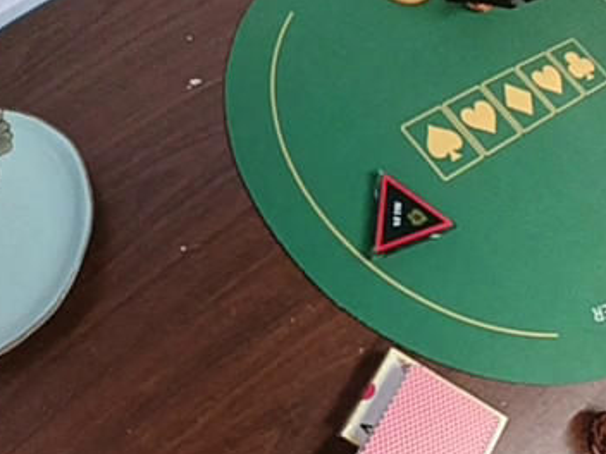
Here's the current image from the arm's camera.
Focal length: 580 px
Query: If I'm looking through this camera, how far away is the pink-backed playing cards at (422, 449)? (in m) Roughly is fine.
Result: 0.32 metres
Query: If I'm looking through this camera, how far away is pixel (389, 260)? (in m) Roughly is fine.
Result: 0.40 metres
Query: If I'm looking through this camera, how far away is pixel (482, 190)? (in m) Roughly is fine.
Result: 0.43 metres
Query: If I'm looking through this camera, how far away is pixel (221, 202)? (in m) Roughly is fine.
Result: 0.41 metres
